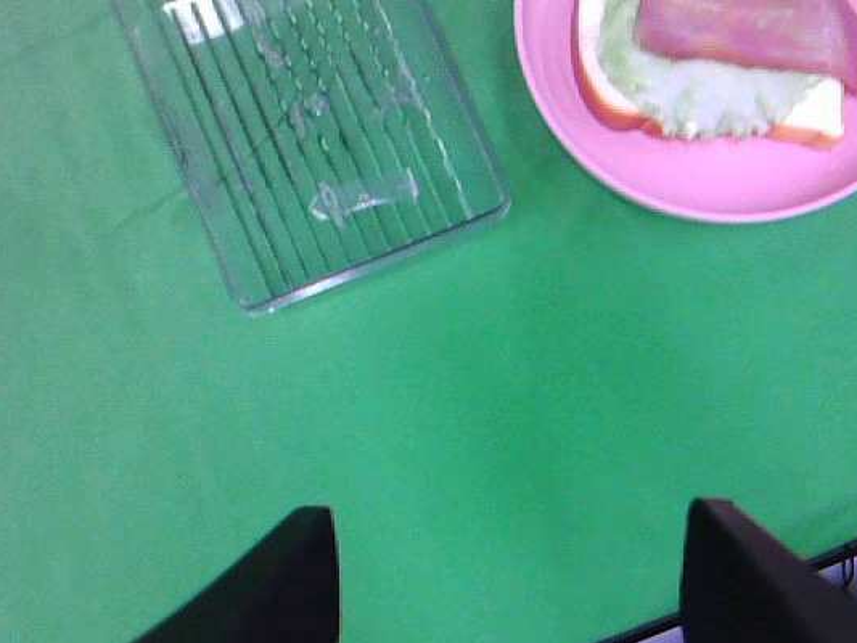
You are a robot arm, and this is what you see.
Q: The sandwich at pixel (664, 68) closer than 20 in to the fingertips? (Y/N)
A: Y.
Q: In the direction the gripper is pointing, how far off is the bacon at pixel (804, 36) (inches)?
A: 12.1 in.
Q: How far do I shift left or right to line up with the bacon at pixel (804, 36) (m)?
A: Around 0.147 m right.
